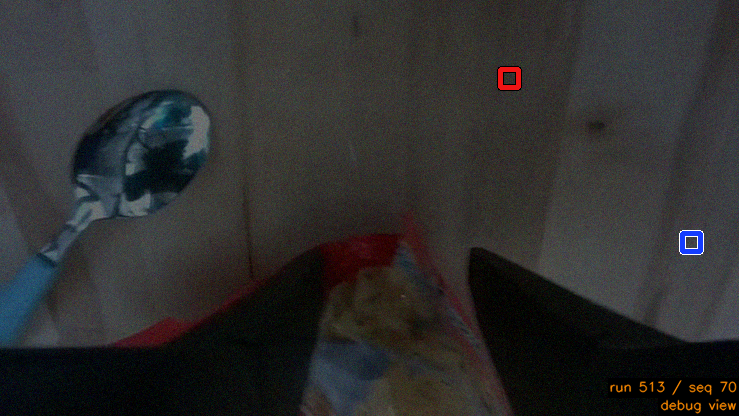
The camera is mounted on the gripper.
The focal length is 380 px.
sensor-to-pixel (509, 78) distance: 0.102 m
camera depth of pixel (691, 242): 0.114 m
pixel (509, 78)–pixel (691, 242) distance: 0.076 m
